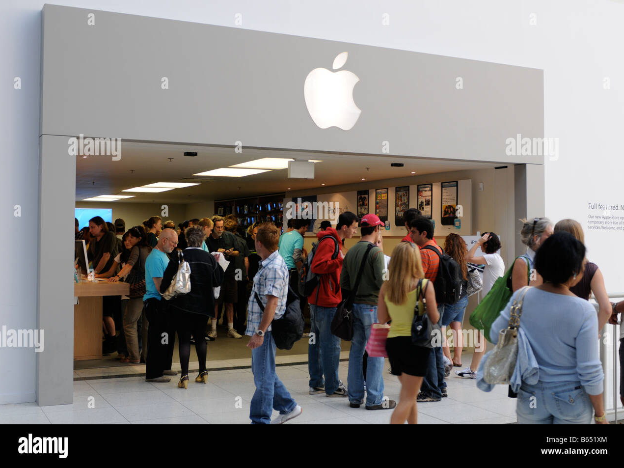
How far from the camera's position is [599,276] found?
11.5 ft

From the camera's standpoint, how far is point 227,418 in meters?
4.86

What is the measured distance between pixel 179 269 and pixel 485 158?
3.76m

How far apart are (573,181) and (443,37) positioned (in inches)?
98.0

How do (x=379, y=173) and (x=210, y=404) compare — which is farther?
(x=379, y=173)

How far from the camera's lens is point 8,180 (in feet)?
17.5

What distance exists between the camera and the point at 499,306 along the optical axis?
4.11m

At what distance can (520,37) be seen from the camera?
7.75 meters

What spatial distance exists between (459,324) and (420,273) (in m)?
3.09

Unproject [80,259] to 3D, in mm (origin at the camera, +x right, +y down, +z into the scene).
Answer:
(-2788, 302, 7566)

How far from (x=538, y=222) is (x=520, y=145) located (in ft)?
11.7

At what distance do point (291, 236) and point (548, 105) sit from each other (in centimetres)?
366

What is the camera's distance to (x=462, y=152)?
7107 mm

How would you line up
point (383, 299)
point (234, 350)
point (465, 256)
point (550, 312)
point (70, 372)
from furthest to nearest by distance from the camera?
point (234, 350) > point (465, 256) > point (70, 372) > point (383, 299) > point (550, 312)

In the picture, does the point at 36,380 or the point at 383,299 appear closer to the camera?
the point at 383,299

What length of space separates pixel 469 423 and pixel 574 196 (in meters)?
4.22

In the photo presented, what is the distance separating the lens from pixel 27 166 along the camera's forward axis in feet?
17.7

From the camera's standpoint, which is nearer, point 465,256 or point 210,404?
point 210,404

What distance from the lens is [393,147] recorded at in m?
6.74

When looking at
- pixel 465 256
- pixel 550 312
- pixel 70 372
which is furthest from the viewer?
pixel 465 256

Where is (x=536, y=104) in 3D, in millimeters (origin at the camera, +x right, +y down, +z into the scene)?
(2711, -1563, 7559)

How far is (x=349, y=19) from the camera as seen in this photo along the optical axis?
6785 millimetres

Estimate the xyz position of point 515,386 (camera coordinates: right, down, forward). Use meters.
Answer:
(0.88, 0.66, 2.71)
